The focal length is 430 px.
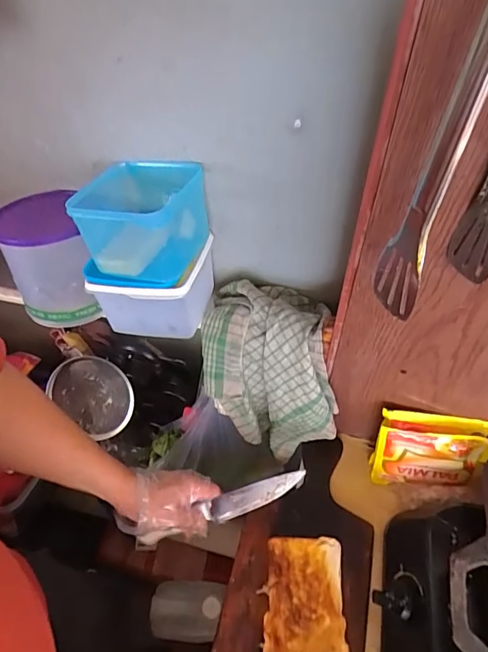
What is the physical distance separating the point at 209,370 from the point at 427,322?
0.937 feet

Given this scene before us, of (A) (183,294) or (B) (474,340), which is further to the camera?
(A) (183,294)

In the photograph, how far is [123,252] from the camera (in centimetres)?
50.4

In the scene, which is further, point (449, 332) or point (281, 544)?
point (281, 544)

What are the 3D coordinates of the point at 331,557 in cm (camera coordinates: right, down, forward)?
(11.1, 29.4, 54.8)

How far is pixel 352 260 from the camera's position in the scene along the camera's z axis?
16.46 inches

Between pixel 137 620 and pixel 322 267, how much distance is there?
3.218 feet

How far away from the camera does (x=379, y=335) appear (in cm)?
48.3

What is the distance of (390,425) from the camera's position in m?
0.57

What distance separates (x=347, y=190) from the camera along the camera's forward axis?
0.53 m

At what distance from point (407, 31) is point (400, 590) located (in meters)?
0.55

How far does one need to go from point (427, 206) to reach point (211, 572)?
1.05 m

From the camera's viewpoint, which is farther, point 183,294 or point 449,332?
point 183,294

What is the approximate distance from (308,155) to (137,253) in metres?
0.23

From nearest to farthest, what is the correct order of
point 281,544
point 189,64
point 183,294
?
point 189,64, point 183,294, point 281,544

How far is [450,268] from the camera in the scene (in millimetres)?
379

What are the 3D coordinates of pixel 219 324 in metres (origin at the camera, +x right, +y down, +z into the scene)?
(-0.033, -0.002, 0.581)

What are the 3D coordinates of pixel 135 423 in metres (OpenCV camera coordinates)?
(-0.241, 0.215, 0.956)

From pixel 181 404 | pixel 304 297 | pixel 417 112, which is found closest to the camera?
pixel 417 112

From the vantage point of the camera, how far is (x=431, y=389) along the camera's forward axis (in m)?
0.55

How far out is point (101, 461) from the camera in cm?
51.5

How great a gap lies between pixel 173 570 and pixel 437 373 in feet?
2.94

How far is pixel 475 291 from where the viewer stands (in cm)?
39.6
